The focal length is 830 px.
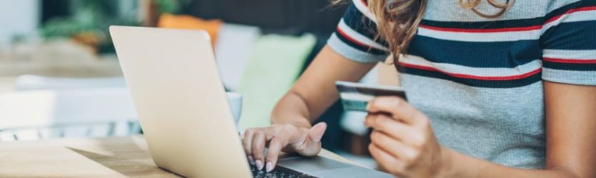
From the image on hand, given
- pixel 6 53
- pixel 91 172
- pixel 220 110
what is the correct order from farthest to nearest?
pixel 6 53, pixel 91 172, pixel 220 110

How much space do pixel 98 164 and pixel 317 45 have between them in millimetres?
2153

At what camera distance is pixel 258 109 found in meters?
3.10

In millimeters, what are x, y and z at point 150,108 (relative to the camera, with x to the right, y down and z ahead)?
(-187, 25, 1057)

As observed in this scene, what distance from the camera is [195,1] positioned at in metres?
5.77

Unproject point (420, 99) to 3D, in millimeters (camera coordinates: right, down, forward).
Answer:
(207, 18, 1406)

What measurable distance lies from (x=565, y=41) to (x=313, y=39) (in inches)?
84.2

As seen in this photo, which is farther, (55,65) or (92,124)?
(55,65)

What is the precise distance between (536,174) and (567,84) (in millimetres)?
180

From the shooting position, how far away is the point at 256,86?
3.25 meters

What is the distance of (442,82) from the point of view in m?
1.36

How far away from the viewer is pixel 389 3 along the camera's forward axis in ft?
4.62

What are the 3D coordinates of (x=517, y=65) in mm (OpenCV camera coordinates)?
(329, -36, 1245)

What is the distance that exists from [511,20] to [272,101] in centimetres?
194

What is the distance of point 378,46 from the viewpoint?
1.52 metres

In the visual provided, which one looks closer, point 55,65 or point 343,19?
point 343,19

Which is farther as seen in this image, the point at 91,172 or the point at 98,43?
the point at 98,43

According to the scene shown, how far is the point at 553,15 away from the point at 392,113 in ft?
1.53

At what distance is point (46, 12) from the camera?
30.0 ft

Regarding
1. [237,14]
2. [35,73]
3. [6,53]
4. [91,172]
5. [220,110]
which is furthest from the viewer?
[237,14]

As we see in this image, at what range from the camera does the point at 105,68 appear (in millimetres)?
3309

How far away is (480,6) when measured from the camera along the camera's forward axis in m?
1.29

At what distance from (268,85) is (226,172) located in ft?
7.43
